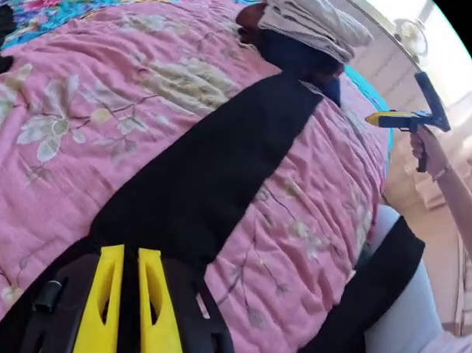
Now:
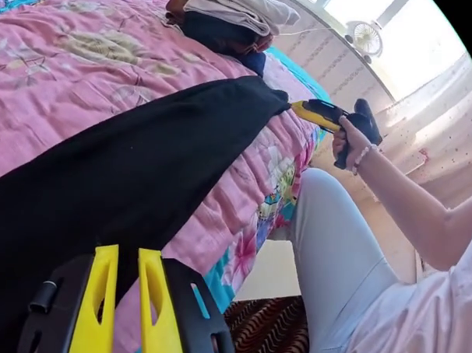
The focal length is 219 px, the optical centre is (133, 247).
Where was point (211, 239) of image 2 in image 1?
[310, 326]
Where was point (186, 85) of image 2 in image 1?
hidden
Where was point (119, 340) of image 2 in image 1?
out of view
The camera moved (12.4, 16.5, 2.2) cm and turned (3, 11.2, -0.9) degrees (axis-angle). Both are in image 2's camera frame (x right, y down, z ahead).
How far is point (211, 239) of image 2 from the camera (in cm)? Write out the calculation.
In image 1: (310, 326)
Lens distortion: too large to triangulate
Depth ≈ 30.9 cm
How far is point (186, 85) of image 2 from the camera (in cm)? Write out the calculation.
In image 1: hidden, so can't triangulate
Depth ≈ 38.4 cm
